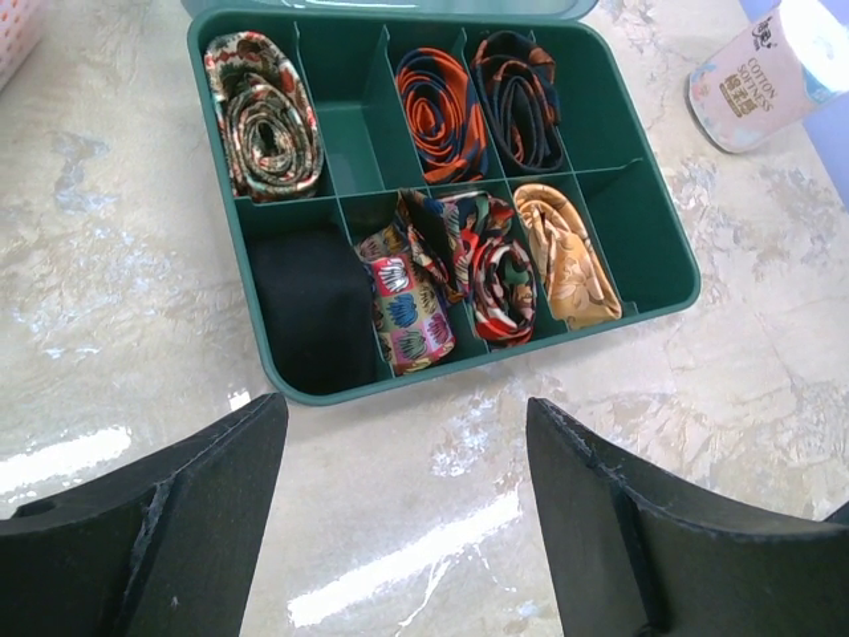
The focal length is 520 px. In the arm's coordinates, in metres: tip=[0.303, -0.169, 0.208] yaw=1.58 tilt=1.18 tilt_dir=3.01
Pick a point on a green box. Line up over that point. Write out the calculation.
Green box: pixel (342, 52)
Going straight down, the gripper lands at: (315, 454)
Error right in the image: about -0.008 m, ignoring height (the point only appears right of the landing spot because of the viewpoint)
Error up in the image: about 0.258 m
Image right, in the arm's axes = (cos(yaw), sin(yaw)) = (cos(1.58), sin(1.58)) = (-0.009, 1.000)
Image up, in the arm's axes = (-sin(yaw), cos(yaw)) = (-1.000, -0.009)
Move = error right * image right + error up * image up = -0.008 * (-0.009, 1.000) + 0.258 * (-1.000, -0.009) = (-0.258, -0.010) m
Goal = tip + move = (0.303, -0.169) + (-0.258, -0.010) = (0.045, -0.179) m
Distance to move = sqrt((-0.258)^2 + (-0.010)^2) = 0.258 m
Lined up before the move (within 0.02 m)? 0.258 >= 0.02, so no
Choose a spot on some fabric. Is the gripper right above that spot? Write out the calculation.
Fabric: pixel (263, 112)
Going straight down, the gripper lands at: (315, 454)
Error right in the image: about -0.053 m
Error up in the image: about 0.203 m
Image right, in the arm's axes = (cos(yaw), sin(yaw)) = (cos(1.58), sin(1.58)) = (-0.009, 1.000)
Image up, in the arm's axes = (-sin(yaw), cos(yaw)) = (-1.000, -0.009)
Move = error right * image right + error up * image up = -0.053 * (-0.009, 1.000) + 0.203 * (-1.000, -0.009) = (-0.203, -0.055) m
Goal = tip + move = (0.303, -0.169) + (-0.203, -0.055) = (0.100, -0.224) m
Distance to move = sqrt((-0.203)^2 + (-0.055)^2) = 0.210 m
Lined up (within 0.02 m)? 0.210 >= 0.02, so no
